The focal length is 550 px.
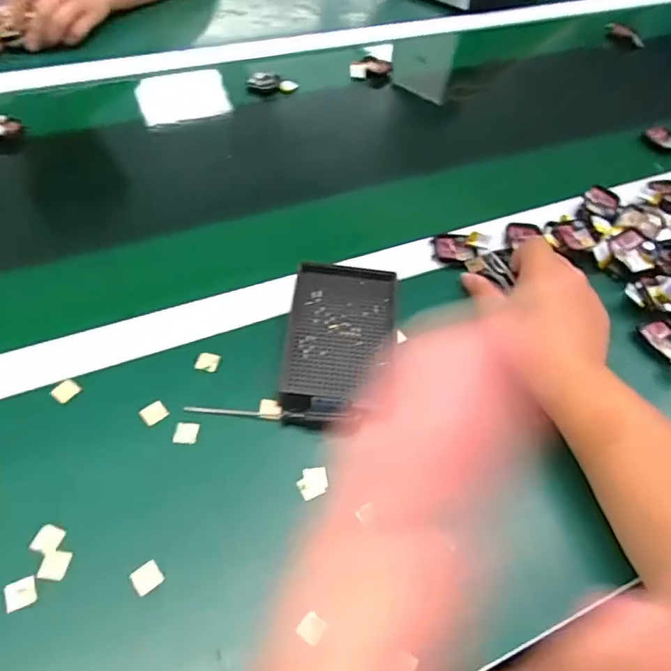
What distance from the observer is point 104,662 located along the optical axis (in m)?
0.319

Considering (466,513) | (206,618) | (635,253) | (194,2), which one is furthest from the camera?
(194,2)

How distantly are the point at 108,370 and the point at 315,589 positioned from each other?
230mm

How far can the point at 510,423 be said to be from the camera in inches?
16.29

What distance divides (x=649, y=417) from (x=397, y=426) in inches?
6.76

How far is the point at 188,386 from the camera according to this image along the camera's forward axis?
1.411 ft

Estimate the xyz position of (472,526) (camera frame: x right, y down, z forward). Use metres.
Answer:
(0.096, 0.134, 0.384)

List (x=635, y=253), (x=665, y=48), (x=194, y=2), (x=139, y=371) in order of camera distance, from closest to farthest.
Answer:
(x=139, y=371), (x=635, y=253), (x=194, y=2), (x=665, y=48)

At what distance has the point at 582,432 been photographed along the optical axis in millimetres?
387

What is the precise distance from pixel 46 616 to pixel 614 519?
367 millimetres

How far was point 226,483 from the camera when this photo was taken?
38.6cm

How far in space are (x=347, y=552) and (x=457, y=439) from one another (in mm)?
117

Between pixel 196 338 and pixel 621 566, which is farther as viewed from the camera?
pixel 196 338

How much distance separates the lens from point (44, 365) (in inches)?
16.72

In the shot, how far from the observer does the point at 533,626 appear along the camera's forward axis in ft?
1.175

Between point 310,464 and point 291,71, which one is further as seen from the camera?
point 291,71

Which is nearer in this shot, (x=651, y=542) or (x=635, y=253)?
(x=651, y=542)

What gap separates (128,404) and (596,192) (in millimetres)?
508

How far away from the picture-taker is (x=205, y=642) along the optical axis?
0.327 m

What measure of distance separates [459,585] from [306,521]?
11.0cm

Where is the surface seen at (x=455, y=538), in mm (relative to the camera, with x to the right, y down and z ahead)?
(83, 141, 379)

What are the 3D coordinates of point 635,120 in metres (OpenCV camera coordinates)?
(0.818, -0.587, 1.494)

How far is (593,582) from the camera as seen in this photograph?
0.367 meters
